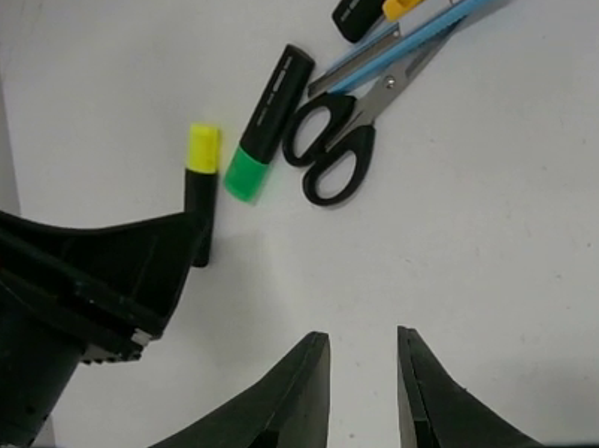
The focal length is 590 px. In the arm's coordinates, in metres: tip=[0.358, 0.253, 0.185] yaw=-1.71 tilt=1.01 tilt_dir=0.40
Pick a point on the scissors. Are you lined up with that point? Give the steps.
Scissors: pixel (335, 151)
Spot straight below the gripper: (591, 289)
Offset right in the image ≈ -0.146 m
Offset up in the image ≈ 0.074 m
Image right, in the arm's axes = (cos(yaw), sin(yaw)) = (cos(-1.71), sin(-1.71)) = (-0.139, -0.990)
Image up, in the arm's axes = (-sin(yaw), cos(yaw)) = (0.990, -0.139)
Move = offset right × image right + offset up × image up = -0.146 × (-0.139, -0.990) + 0.074 × (0.990, -0.139) = (0.094, 0.134) m
Goal = tip + move = (0.358, 0.253) + (0.094, 0.134) = (0.452, 0.387) m
Distance to move = √(0.094² + 0.134²) = 0.164 m
Lined up (within 0.02 m)? 0.164 ≥ 0.02, so no
